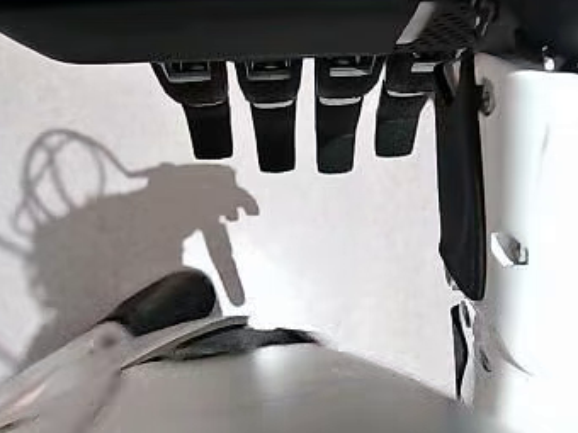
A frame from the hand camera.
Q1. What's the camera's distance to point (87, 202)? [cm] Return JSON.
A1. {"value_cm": 55.4}

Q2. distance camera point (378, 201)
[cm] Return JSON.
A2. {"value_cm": 58.6}

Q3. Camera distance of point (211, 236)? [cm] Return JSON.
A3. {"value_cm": 56.4}

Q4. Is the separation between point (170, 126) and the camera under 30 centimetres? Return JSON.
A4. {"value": false}

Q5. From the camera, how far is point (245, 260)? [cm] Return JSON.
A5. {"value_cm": 56.2}

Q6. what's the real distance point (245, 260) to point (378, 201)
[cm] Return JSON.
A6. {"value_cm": 15.4}

